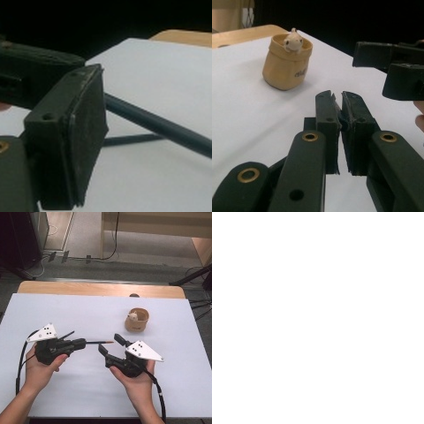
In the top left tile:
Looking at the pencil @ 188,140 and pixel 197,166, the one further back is pixel 197,166.
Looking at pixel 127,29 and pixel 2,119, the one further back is pixel 127,29.
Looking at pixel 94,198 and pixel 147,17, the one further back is pixel 147,17.
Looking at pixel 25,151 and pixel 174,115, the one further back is pixel 174,115.
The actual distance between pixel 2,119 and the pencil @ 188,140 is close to 36.8 centimeters.
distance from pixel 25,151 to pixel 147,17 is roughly 164.4 centimeters
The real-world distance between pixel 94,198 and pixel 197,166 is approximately 9.6 centimeters.
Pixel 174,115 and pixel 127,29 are 123.4 centimeters apart.
